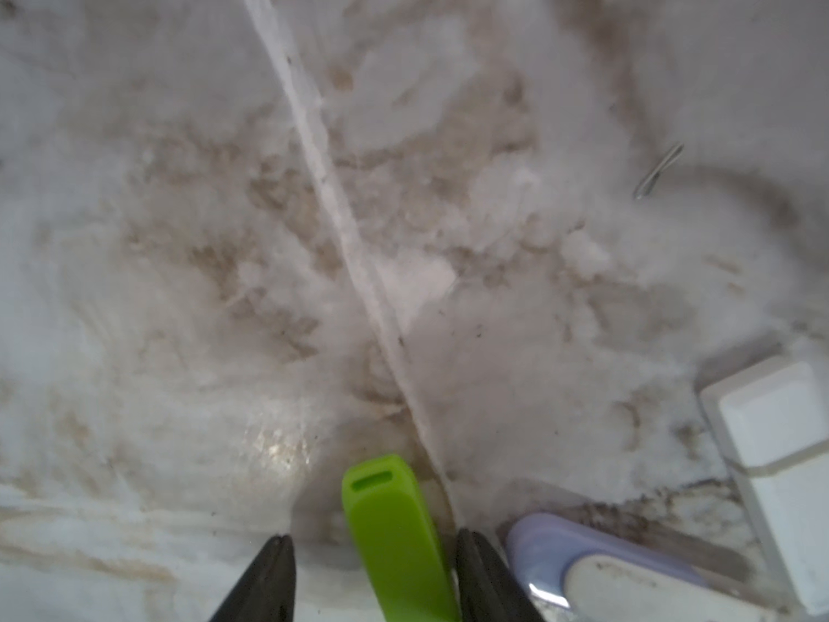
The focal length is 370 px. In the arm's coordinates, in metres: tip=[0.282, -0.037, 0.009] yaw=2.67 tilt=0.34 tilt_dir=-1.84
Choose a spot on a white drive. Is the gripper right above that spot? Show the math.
White drive: at (792, 474)
Spot straight below the gripper: (378, 552)
Offset right in the image ≈ 0.086 m
Offset up in the image ≈ 0.027 m
Image right, in the arm's axes = (cos(yaw), sin(yaw)) = (cos(2.67), sin(2.67)) = (-0.891, 0.454)
Image up, in the arm's axes = (-sin(yaw), cos(yaw)) = (-0.454, -0.891)
Move = offset right × image right + offset up × image up = 0.086 × (-0.891, 0.454) + 0.027 × (-0.454, -0.891) = (-0.089, 0.015) m
Goal = tip + move = (0.282, -0.037) + (-0.089, 0.015) = (0.193, -0.022) m
Length of the move = √((-0.089)² + 0.015²) = 0.090 m
Lined up (within 0.02 m)? 0.090 ≥ 0.02, so no
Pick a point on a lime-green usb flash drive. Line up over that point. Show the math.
Lime-green usb flash drive: at (390, 532)
Spot straight below the gripper: (378, 552)
Offset right in the image ≈ 0.004 m
Offset up in the image ≈ 0.011 m
Image right, in the arm's axes = (cos(yaw), sin(yaw)) = (cos(2.67), sin(2.67)) = (-0.891, 0.454)
Image up, in the arm's axes = (-sin(yaw), cos(yaw)) = (-0.454, -0.891)
Move = offset right × image right + offset up × image up = 0.004 × (-0.891, 0.454) + 0.011 × (-0.454, -0.891) = (-0.009, -0.008) m
Goal = tip + move = (0.282, -0.037) + (-0.009, -0.008) = (0.273, -0.045) m
Length of the move = √((-0.009)² + (-0.008)²) = 0.012 m
Lined up before moving (within 0.02 m)? 0.012 < 0.02, so yes
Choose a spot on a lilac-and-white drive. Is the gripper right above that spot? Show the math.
Lilac-and-white drive: at (627, 576)
Spot straight below the gripper: (378, 552)
Offset right in the image ≈ 0.056 m
Offset up in the image ≈ 0.004 m
Image right, in the arm's axes = (cos(yaw), sin(yaw)) = (cos(2.67), sin(2.67)) = (-0.891, 0.454)
Image up, in the arm's axes = (-sin(yaw), cos(yaw)) = (-0.454, -0.891)
Move = offset right × image right + offset up × image up = 0.056 × (-0.891, 0.454) + 0.004 × (-0.454, -0.891) = (-0.052, 0.022) m
Goal = tip + move = (0.282, -0.037) + (-0.052, 0.022) = (0.230, -0.015) m
Length of the move = √((-0.052)² + 0.022²) = 0.056 m
Lined up (within 0.02 m)? 0.056 ≥ 0.02, so no
